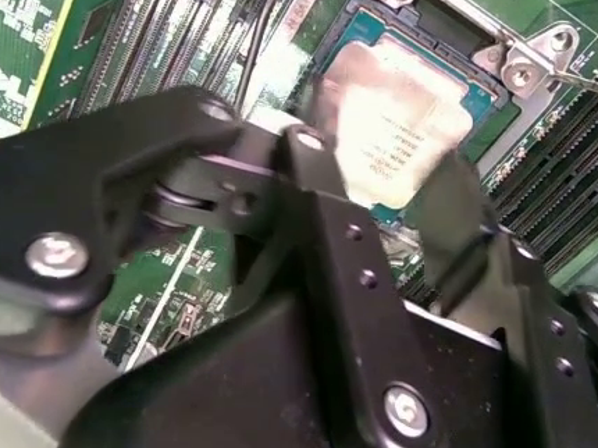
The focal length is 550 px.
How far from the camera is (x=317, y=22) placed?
144 mm

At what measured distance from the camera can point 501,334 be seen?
0.10m

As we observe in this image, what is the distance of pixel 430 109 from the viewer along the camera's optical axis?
0.15 m

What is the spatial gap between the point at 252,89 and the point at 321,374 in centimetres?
10.3

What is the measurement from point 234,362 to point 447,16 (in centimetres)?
11.0

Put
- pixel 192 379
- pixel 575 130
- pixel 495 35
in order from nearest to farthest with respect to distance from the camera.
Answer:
pixel 192 379 < pixel 495 35 < pixel 575 130

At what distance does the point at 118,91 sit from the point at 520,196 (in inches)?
4.92

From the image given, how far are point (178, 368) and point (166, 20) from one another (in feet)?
0.36

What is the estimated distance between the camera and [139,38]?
0.492ft

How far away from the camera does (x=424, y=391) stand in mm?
70

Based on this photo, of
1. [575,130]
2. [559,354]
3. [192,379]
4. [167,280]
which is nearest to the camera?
[192,379]

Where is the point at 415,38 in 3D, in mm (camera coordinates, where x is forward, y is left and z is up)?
(140, -30, 49)

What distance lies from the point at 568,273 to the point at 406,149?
0.08 m

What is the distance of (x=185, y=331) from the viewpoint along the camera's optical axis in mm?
220

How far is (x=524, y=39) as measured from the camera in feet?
0.46

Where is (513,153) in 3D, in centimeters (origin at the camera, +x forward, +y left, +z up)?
(16.1, -6.5, 2.1)

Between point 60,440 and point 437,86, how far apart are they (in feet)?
0.39

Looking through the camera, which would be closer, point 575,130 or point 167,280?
point 575,130

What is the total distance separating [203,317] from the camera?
21.9 cm

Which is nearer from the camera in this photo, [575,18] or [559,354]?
[559,354]

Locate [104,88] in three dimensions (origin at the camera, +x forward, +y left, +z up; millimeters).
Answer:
(159, 55, 39)

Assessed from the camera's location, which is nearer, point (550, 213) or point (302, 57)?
point (302, 57)

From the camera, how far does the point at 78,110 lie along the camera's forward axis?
163 millimetres
